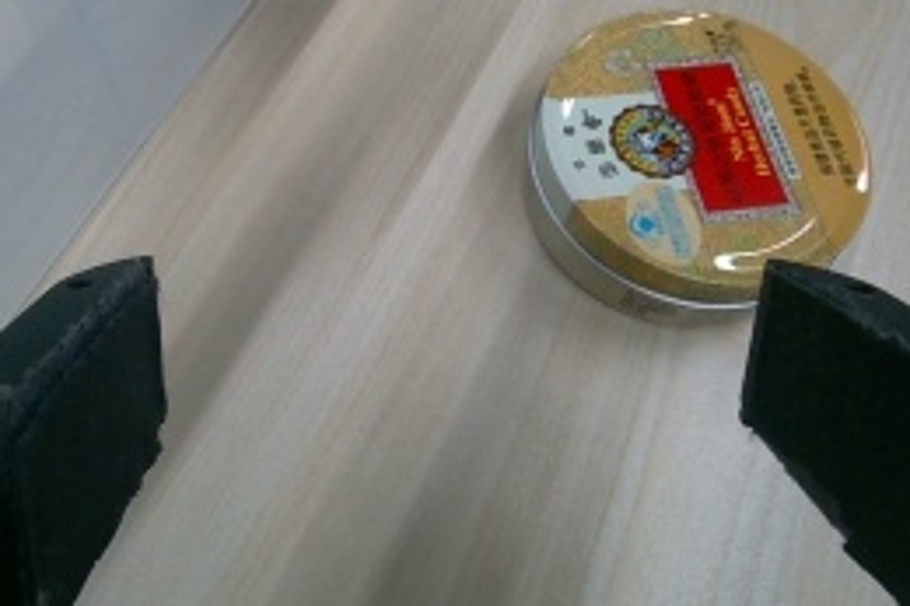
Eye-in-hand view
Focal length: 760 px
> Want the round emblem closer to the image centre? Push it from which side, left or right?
right
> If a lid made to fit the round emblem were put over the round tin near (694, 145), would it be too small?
yes
